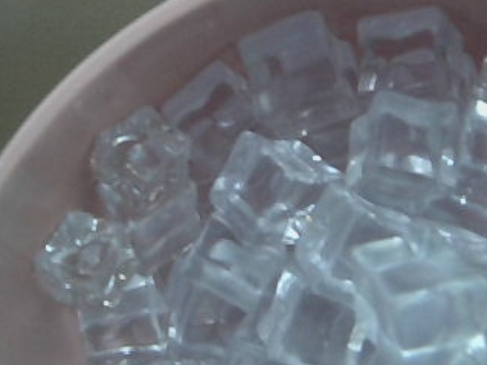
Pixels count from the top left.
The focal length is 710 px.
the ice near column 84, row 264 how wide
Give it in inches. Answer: 0.9 in wide.
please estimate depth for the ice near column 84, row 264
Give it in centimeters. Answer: 18.3 cm from the camera.
